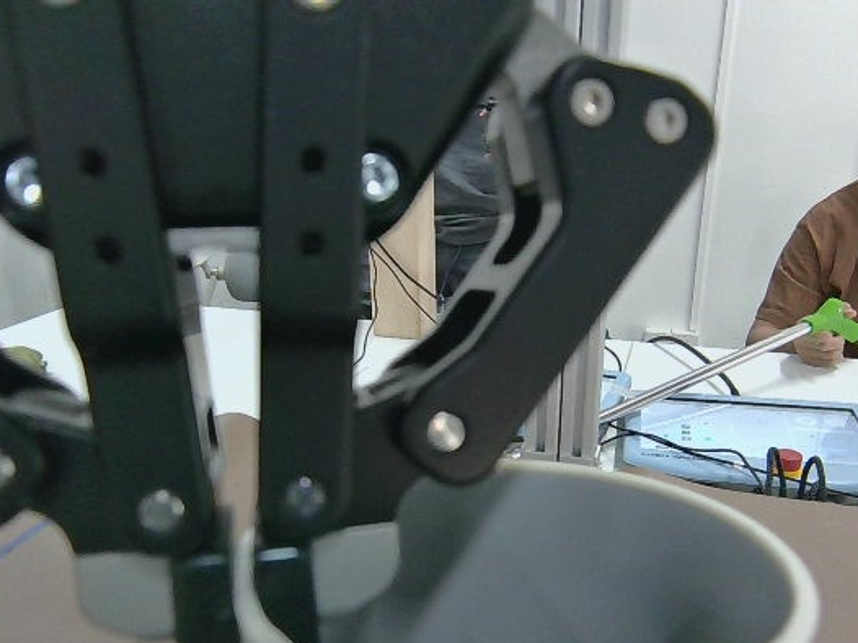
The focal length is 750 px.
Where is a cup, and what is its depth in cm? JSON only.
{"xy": [566, 624], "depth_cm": 14.6}
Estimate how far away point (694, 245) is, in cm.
240.0
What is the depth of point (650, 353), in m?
1.280
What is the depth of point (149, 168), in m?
0.081
